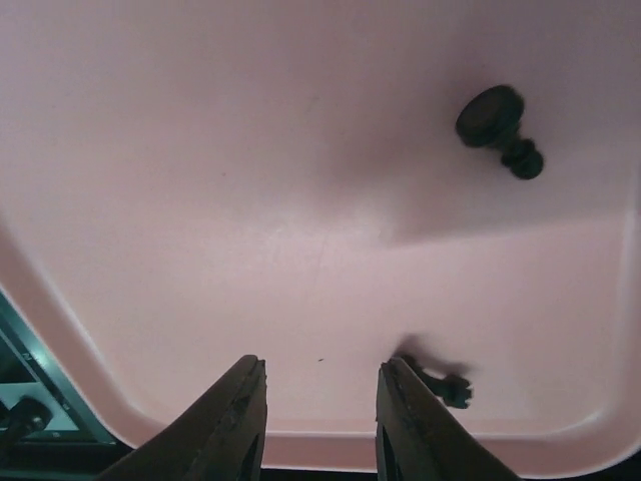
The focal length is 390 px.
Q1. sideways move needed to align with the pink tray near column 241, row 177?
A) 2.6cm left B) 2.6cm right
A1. A

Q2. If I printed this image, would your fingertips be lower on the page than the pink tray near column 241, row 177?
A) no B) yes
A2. B

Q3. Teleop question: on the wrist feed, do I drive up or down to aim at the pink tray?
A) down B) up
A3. B

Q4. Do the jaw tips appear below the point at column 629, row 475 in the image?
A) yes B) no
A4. B

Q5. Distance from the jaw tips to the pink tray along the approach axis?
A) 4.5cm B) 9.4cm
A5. A

